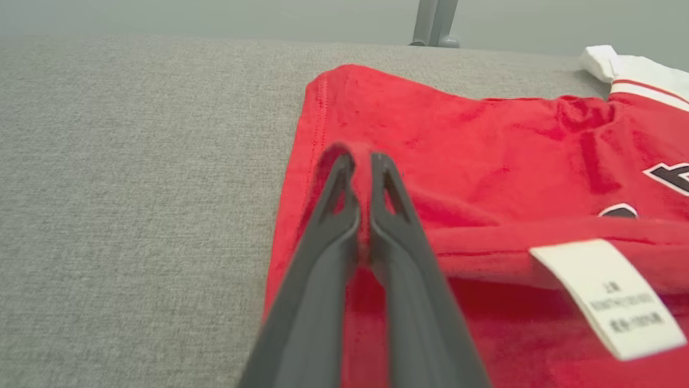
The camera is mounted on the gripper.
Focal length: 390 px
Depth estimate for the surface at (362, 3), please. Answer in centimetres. 59.5 centimetres
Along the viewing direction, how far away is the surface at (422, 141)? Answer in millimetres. 230 millimetres
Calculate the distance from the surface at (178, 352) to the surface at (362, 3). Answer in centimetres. 58.3 centimetres
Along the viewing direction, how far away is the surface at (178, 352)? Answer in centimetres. 15.0 centimetres
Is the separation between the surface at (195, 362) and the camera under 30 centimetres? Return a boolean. True
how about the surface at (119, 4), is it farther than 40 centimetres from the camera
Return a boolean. True
